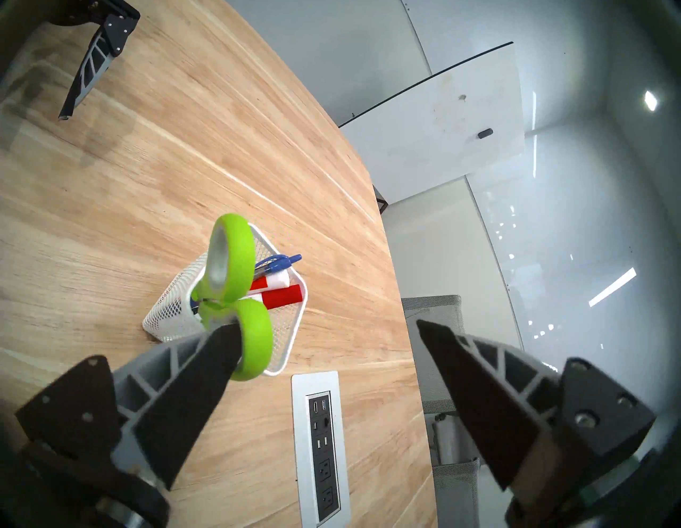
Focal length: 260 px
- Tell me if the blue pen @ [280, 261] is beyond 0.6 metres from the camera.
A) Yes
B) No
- B) No
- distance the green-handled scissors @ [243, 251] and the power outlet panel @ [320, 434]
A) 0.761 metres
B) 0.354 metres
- B) 0.354 metres
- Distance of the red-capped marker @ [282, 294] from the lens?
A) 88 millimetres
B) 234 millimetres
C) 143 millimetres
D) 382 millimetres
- B) 234 millimetres
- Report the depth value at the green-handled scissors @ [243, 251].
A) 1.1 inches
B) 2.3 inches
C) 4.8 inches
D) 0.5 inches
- C) 4.8 inches
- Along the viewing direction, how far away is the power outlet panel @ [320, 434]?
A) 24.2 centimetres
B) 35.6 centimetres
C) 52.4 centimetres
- B) 35.6 centimetres
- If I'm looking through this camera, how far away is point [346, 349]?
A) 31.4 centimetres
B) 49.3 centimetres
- B) 49.3 centimetres
